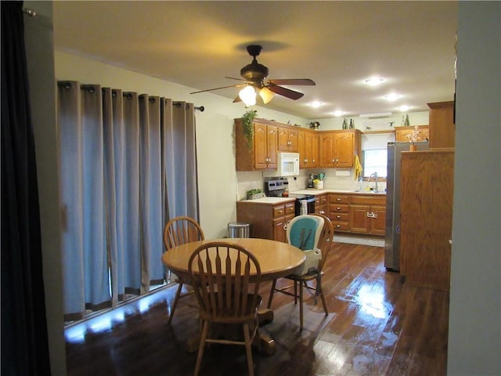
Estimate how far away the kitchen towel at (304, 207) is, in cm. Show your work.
Edges: (303, 199), (304, 215)
Actual span ≈ 25.3 cm
Span in pixels = sqrt((304 - 303)^2 + (215 - 199)^2) = 16 px
Focal length ≈ 330 px
Distance = focal length * actual span / span in pixels = 330 * 25.3 / 16 = 521.8 cm
